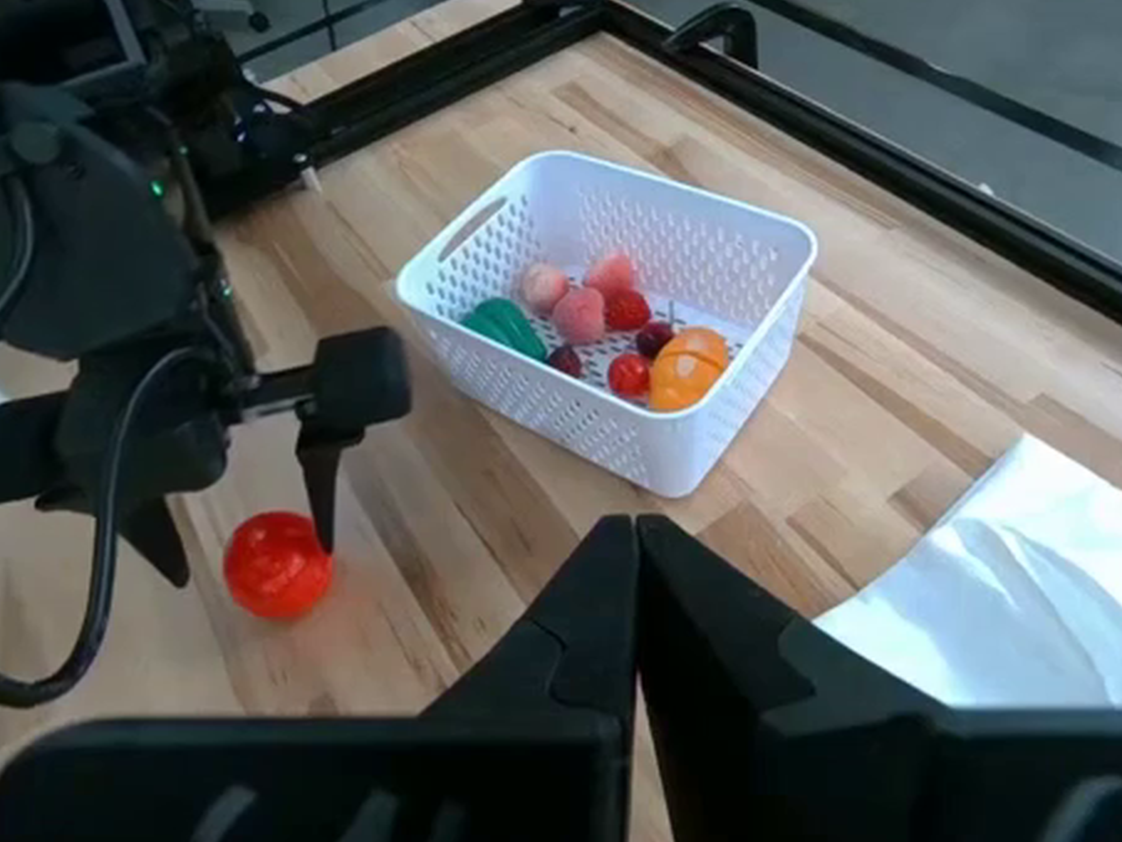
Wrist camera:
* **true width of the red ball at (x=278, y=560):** 51 mm
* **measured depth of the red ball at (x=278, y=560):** 394 mm
